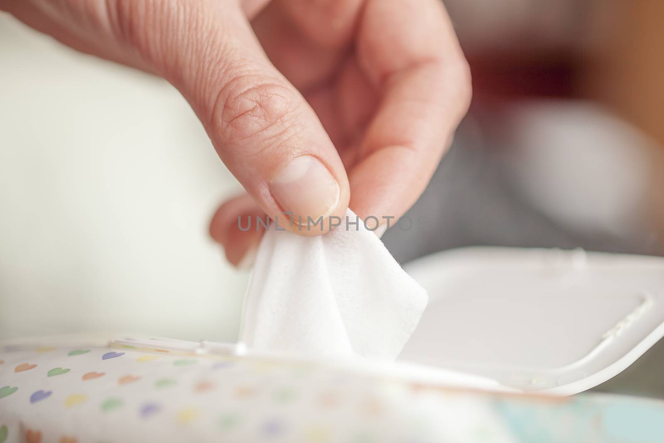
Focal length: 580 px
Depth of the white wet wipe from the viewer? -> 14.8cm
